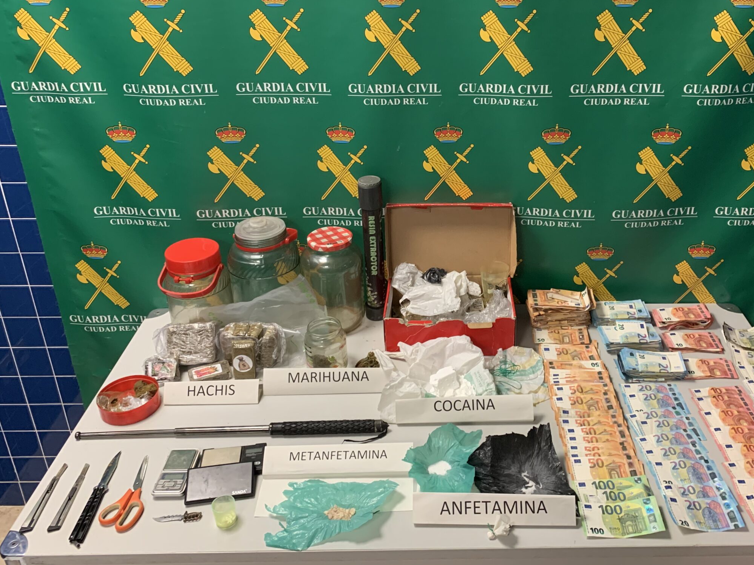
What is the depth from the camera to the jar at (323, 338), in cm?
176.0
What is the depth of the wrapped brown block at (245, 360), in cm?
173.6
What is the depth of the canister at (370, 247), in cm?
189.9
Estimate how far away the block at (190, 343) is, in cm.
178.9
